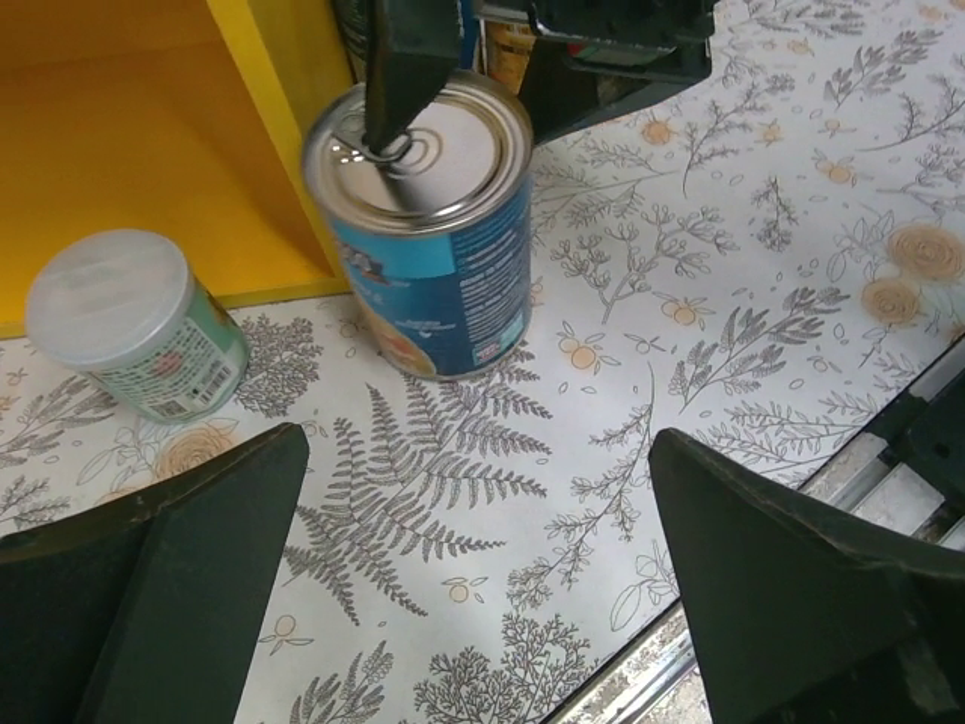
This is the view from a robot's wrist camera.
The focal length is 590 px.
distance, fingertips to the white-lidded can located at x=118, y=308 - 177 millimeters.
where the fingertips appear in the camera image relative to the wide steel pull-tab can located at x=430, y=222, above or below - Below.
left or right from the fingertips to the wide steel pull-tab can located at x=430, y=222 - Left.
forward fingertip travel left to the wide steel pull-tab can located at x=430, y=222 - 80 millimeters.
